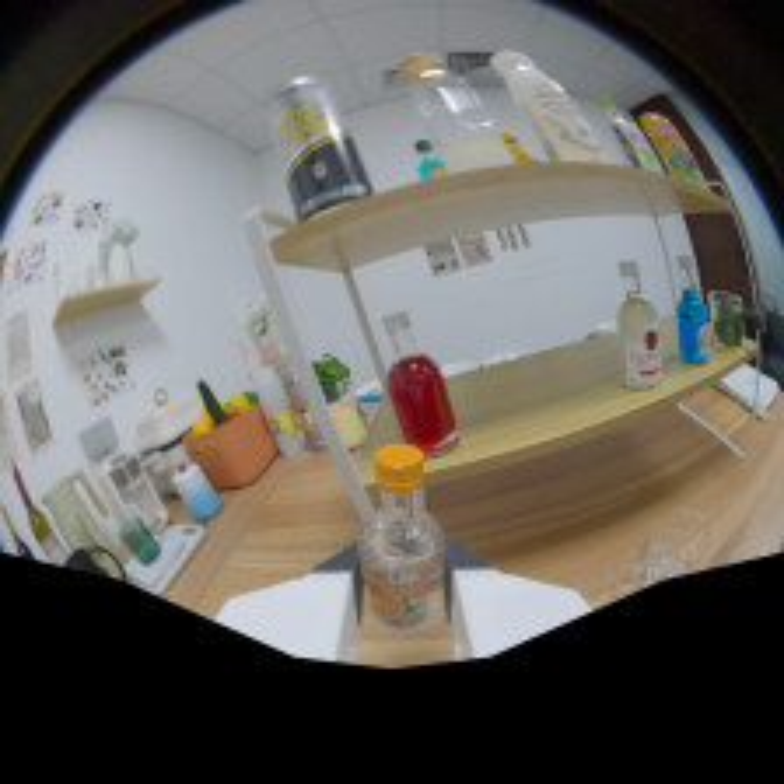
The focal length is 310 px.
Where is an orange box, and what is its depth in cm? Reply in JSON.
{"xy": [232, 456], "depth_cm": 58.4}
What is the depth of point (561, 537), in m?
0.26
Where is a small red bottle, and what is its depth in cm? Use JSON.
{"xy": [418, 386], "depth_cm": 19.3}
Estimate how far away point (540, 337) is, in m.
1.90
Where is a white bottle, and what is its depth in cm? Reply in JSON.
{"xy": [638, 320], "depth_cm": 16.1}
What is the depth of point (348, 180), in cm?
15.1
